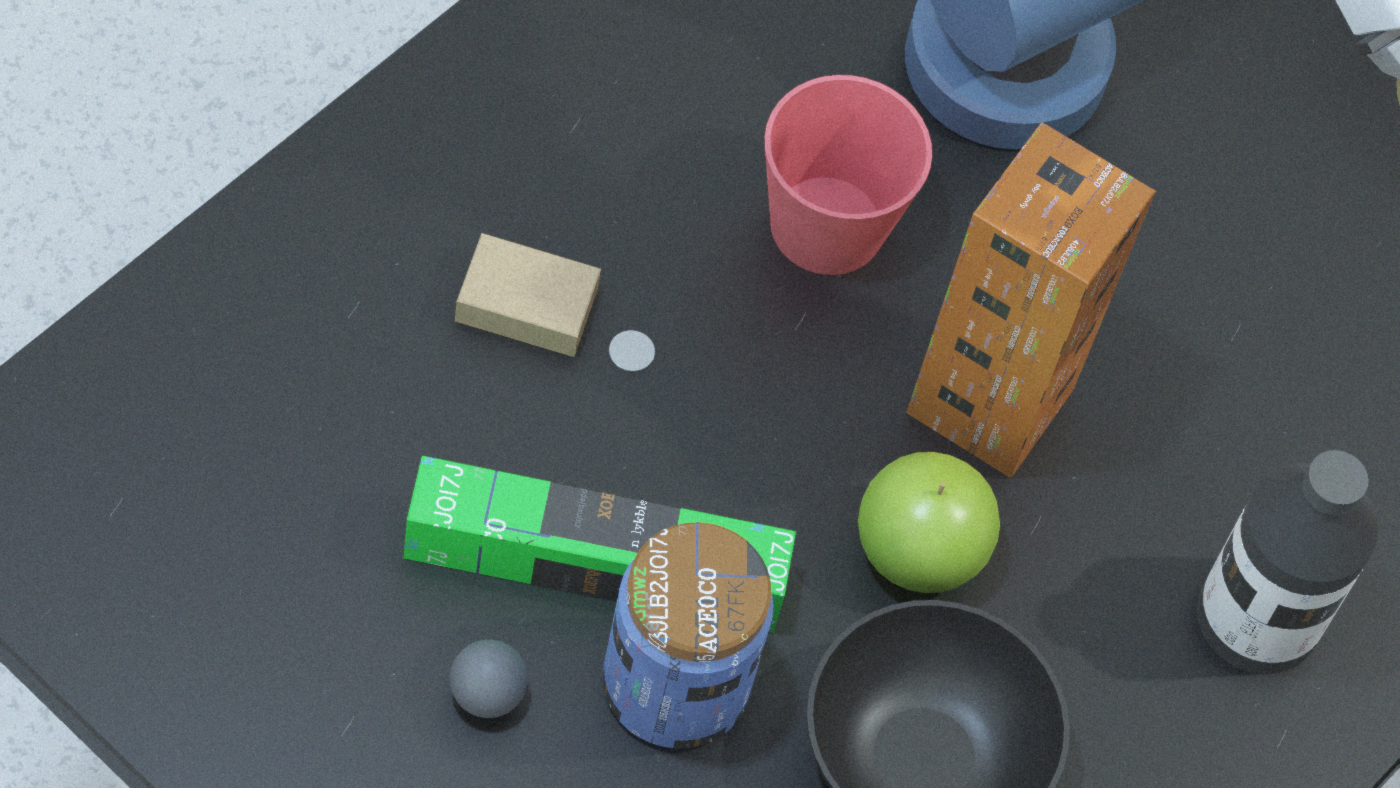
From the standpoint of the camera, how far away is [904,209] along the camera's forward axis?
199.4 centimetres

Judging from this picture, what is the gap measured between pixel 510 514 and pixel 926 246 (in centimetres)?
31.0

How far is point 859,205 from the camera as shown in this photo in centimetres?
206.8

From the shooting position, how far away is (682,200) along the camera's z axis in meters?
2.062

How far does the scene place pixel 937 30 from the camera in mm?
2092

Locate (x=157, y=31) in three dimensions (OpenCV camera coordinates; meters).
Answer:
(-0.438, -0.292, 2.990)

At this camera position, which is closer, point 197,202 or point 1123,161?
point 1123,161

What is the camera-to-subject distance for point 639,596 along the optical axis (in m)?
1.811

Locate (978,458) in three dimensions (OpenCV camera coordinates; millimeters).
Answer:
(151, 35, 2005)

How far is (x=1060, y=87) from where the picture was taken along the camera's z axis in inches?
81.99

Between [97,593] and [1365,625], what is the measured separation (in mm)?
671

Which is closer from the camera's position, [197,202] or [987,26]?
[987,26]

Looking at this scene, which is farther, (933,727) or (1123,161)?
(1123,161)

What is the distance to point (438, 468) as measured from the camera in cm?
191.4

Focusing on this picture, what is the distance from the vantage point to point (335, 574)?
6.336ft

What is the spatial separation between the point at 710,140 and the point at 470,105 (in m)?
0.136

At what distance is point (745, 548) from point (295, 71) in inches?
49.39
